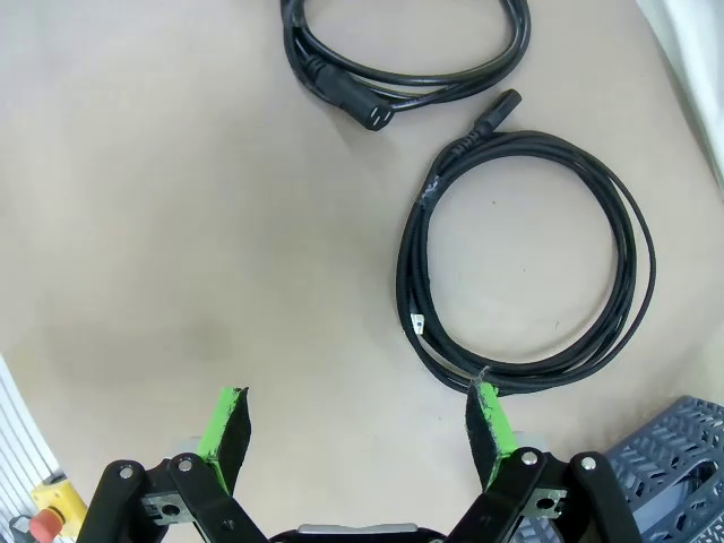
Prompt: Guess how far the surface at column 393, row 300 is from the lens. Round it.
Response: 0.24 m

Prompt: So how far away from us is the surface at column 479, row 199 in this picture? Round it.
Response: 0.24 m

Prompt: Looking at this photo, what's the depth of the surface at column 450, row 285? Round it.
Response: 0.24 m

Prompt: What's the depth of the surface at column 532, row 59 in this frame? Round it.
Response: 0.23 m

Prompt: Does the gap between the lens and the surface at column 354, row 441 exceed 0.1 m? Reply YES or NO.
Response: YES

